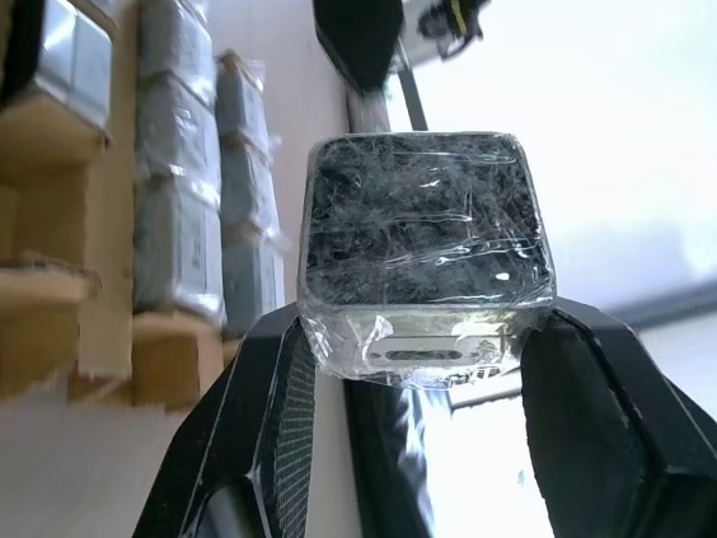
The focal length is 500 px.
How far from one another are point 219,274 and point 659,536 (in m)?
0.133

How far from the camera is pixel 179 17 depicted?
7.62 inches

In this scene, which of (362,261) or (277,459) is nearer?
(277,459)

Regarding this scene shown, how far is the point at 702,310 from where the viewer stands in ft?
2.604

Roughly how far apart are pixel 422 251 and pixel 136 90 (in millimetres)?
135

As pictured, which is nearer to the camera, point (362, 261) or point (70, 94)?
point (362, 261)

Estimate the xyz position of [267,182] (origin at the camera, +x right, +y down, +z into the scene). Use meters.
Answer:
(-0.039, -0.038, 0.220)

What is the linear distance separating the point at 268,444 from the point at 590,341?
5.1 cm

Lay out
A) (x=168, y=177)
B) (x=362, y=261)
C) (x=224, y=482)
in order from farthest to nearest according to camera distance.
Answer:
(x=168, y=177)
(x=362, y=261)
(x=224, y=482)

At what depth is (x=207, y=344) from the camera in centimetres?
14.9

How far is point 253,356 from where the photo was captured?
79 mm

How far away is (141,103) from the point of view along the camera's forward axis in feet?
0.556

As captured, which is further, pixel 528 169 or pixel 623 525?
pixel 528 169

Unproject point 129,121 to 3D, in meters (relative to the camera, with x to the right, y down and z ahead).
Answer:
(-0.074, -0.047, 0.163)

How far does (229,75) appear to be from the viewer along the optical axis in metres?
0.230

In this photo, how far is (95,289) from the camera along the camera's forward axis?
0.404 feet

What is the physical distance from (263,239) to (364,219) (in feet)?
0.354

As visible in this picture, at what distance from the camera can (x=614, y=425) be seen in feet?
0.203

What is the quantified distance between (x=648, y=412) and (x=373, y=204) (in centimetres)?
5.7

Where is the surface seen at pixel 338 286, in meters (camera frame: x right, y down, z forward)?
(-0.003, 0.003, 0.085)

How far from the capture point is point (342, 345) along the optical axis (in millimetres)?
94

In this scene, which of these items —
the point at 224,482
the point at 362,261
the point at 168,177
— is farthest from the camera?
the point at 168,177
